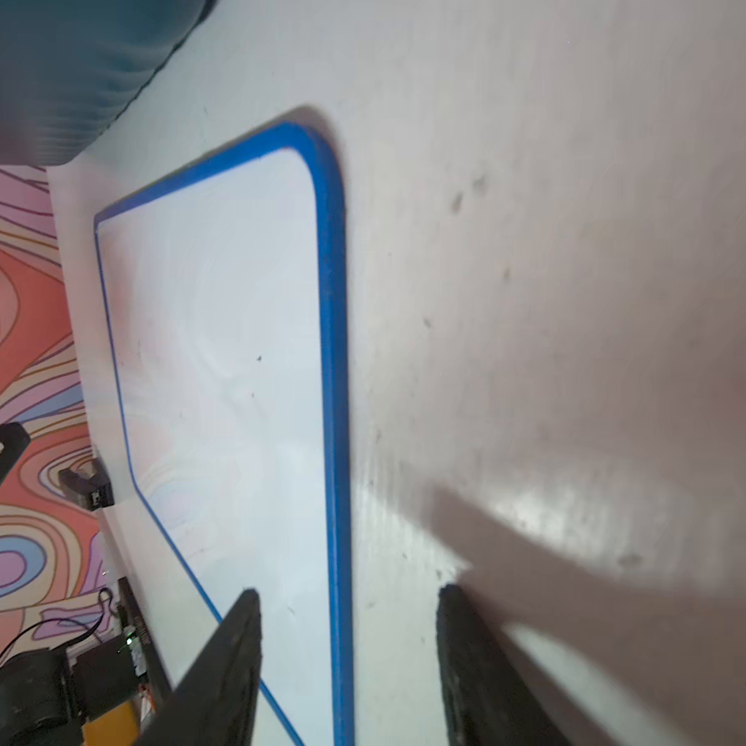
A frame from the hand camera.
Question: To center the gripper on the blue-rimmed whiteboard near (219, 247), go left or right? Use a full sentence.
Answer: Measured against the claw, the blue-rimmed whiteboard near (219, 247) lies left.

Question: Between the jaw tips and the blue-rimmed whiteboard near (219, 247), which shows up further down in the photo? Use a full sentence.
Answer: In the photo, the jaw tips appear further down.

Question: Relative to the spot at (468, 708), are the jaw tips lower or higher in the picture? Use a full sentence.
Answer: The jaw tips are higher in the picture.

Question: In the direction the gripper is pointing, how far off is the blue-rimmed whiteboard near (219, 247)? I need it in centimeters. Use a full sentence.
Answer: The gripper's remaining advance to be level with the blue-rimmed whiteboard near (219, 247) is 9.5cm.

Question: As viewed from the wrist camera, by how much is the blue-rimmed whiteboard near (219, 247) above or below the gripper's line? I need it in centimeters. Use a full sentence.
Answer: Measured in the wrist cam image, the blue-rimmed whiteboard near (219, 247)'s vertical distance from the end effector's aim line is 5.8cm up.

